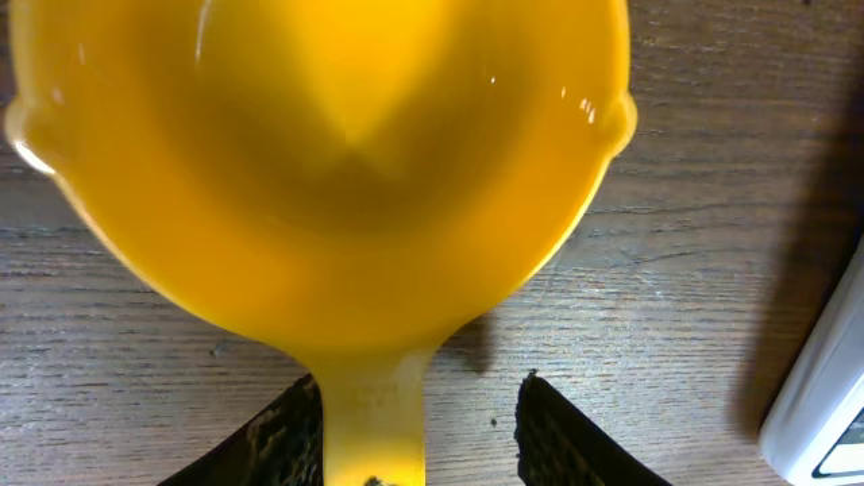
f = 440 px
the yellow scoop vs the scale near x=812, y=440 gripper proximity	The yellow scoop
